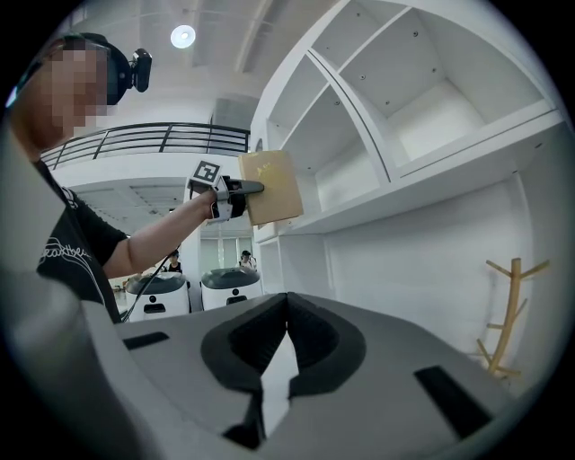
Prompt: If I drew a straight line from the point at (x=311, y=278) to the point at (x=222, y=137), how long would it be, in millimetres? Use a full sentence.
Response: Going straight from the point at (x=311, y=278) to the point at (x=222, y=137) covers 2958 millimetres.

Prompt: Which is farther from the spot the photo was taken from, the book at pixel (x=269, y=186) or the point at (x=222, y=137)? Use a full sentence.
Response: Of the book at pixel (x=269, y=186) and the point at (x=222, y=137), the camera is farther from the point at (x=222, y=137).

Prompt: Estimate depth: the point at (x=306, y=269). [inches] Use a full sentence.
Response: From the viewpoint of this photo, the point at (x=306, y=269) is 20.7 inches away.

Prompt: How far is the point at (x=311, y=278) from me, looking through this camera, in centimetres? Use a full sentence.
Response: The estimated depth of the point at (x=311, y=278) from the camera is 52.6 centimetres.

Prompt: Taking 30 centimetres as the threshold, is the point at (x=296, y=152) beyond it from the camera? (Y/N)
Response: Y

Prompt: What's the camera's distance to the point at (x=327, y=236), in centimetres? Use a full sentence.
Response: From the viewpoint of this photo, the point at (x=327, y=236) is 60.0 centimetres away.

